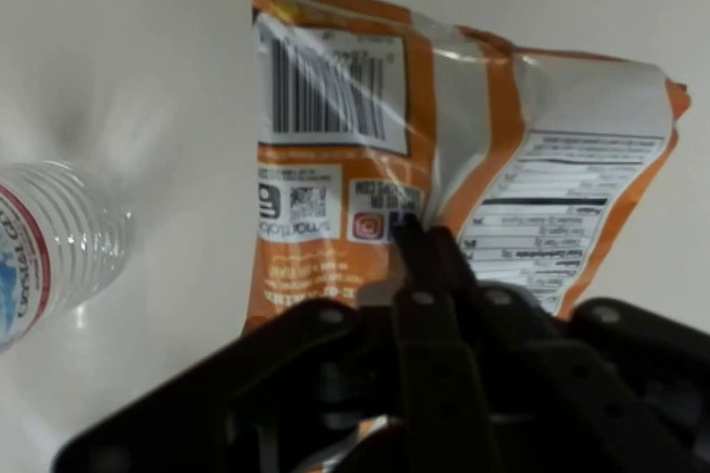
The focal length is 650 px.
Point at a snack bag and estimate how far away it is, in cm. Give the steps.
Position in the image: (457, 128)
Edges: (259, 144), (670, 152)
Size in the image = √((670 - 259)² + (152 - 144)²) = 411 px
Real size ≈ 10.5 cm
Distance from the camera = focal length · real size / size in the image = 650 · 10.5 / 411 = 16.6 cm
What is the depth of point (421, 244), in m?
0.154
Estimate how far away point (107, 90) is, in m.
0.300
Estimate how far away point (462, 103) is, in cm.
15.4
